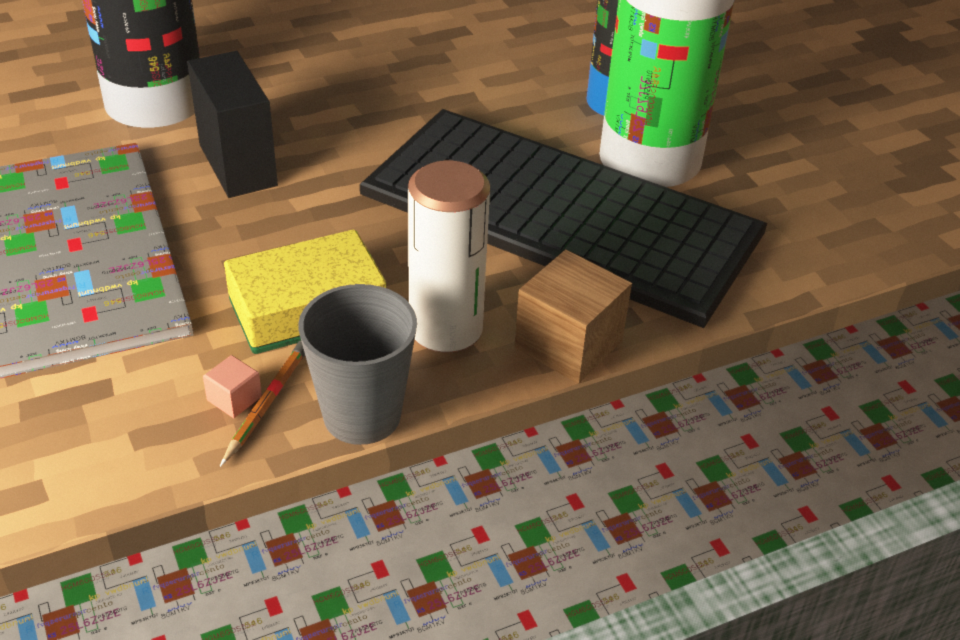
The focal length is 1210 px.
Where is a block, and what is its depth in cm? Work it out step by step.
Position in the image: (571, 315)
Edge pixels: (543, 363), (598, 266)
Apparent size = sqrt((598 - 543)^2 + (363 - 266)^2) = 112 px
Real size ≈ 7.7 cm
Depth = focal length * real size / apparent size = 1210 * 7.7 / 112 = 83.2 cm
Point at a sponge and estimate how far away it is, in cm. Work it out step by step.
Position in the image: (292, 283)
Edge pixels: (234, 309), (379, 270)
Apparent size = sqrt((379 - 234)^2 + (309 - 270)^2) = 150 px
Real size ≈ 10.5 cm
Depth = focal length * real size / apparent size = 1210 * 10.5 / 150 = 84.7 cm
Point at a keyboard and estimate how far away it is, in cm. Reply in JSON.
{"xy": [585, 214], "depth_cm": 95.0}
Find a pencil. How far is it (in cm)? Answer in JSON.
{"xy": [264, 402], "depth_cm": 80.3}
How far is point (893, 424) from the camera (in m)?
2.112
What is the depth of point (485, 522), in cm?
192.5
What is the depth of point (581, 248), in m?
0.919
